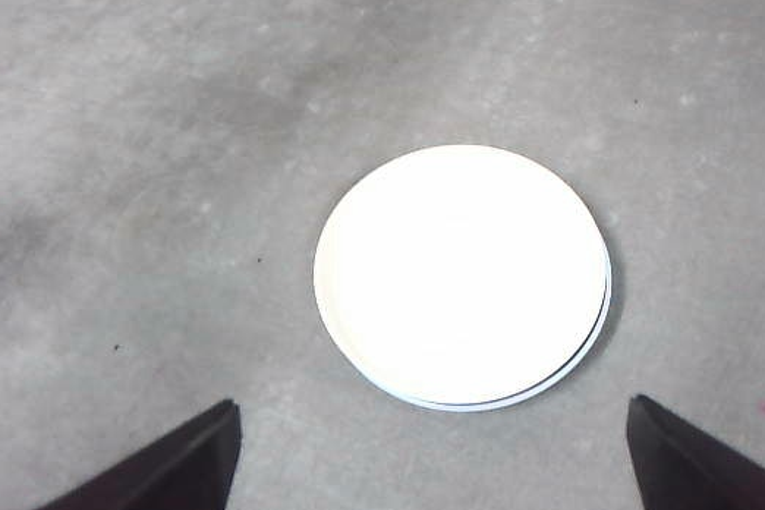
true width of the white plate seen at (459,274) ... 21.5 cm.
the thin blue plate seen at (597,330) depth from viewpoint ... 44.5 cm.
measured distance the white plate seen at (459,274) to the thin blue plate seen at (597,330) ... 10.7 cm.
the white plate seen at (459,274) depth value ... 48.8 cm.
